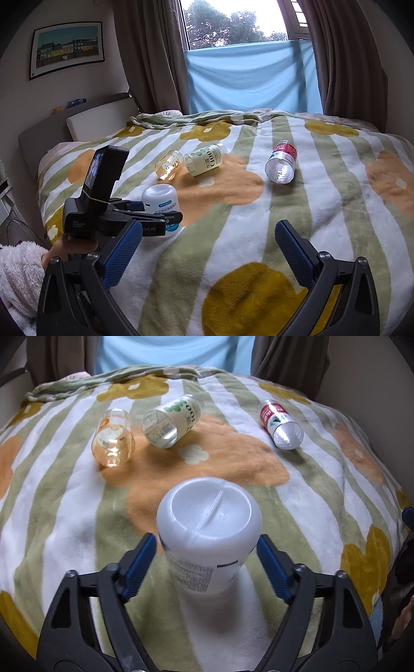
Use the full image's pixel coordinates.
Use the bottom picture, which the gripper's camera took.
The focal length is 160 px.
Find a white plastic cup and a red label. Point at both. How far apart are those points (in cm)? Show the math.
White plastic cup: pixel (210, 527), depth ~ 7.4 cm
Red label: pixel (273, 412), depth ~ 25.5 cm
Gap in the image plane ~ 21.2 cm
Depth gap = 25.5 - 7.4 = 18.1 cm
Total distance = sqrt(gap in the image plane**2 + depth gap**2) = sqrt(21.2**2 + 18.1**2) = 27.9 cm
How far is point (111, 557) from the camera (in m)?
0.112
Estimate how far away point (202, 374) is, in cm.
49.3
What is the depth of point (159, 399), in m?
0.337
